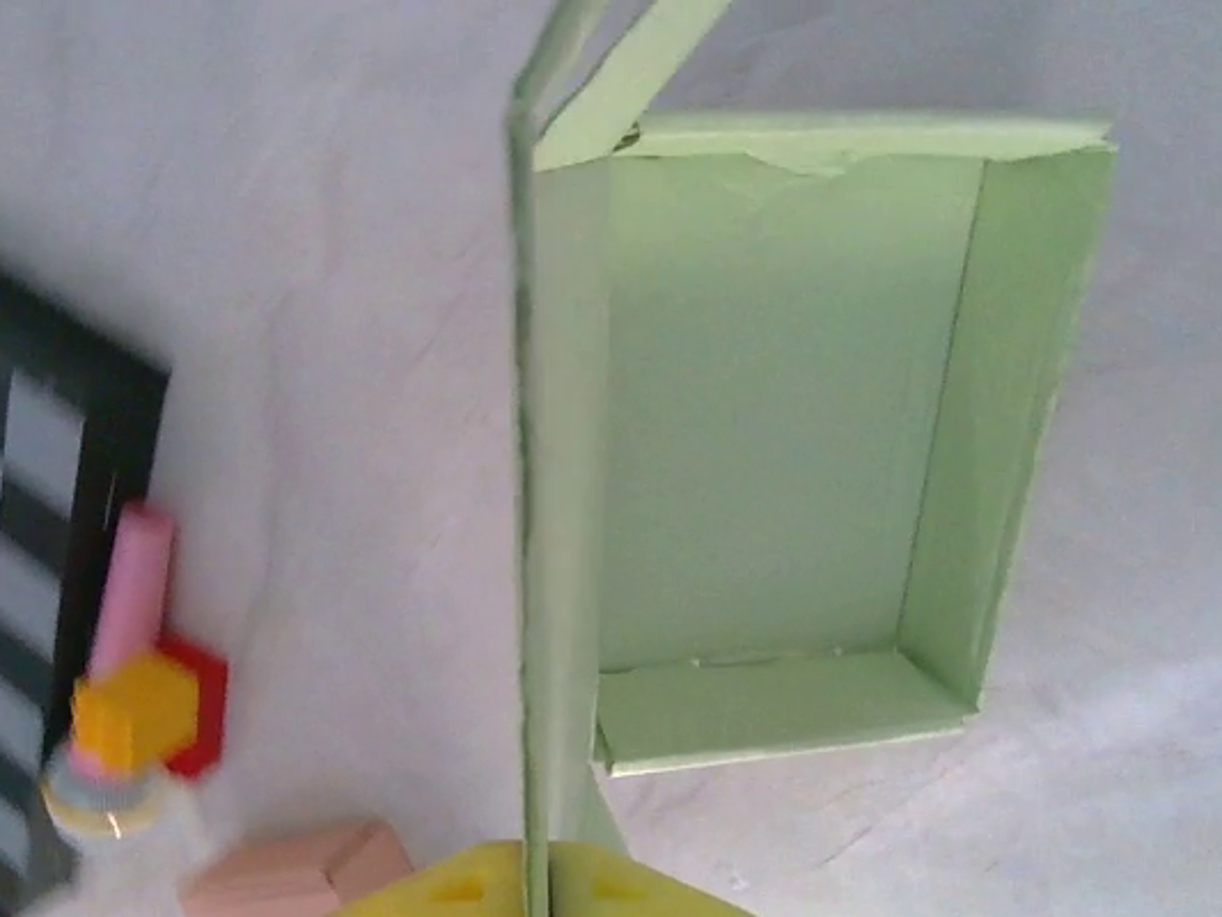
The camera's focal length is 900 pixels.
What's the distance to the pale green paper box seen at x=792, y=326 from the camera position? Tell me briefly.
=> Maybe 225mm.
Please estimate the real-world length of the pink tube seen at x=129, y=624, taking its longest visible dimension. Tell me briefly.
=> It's about 74mm long.
